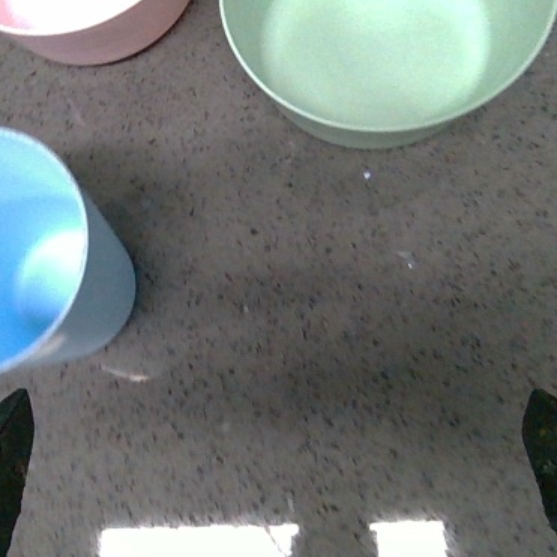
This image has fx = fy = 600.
[request] Work out how much the end effector should move sideways and vertically to point at the green bowl at (382,20). A rough figure will do.
[reply] 6 centimetres to the right, 4 centimetres up
[request] Give me the range from the camera to the green bowl at (382,20). A rough figure will do.
[reply] 24 centimetres
